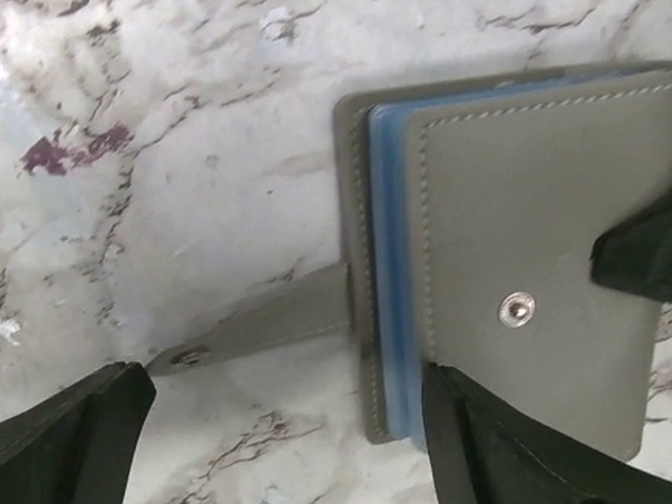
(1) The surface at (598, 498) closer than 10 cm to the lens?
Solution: yes
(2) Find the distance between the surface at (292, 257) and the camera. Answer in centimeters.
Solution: 16.1 cm
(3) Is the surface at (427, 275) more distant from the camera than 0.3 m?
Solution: no
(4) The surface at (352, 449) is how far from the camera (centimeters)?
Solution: 18.8 cm
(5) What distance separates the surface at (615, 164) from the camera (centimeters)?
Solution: 14.0 cm
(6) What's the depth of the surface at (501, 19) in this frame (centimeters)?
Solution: 15.2 cm
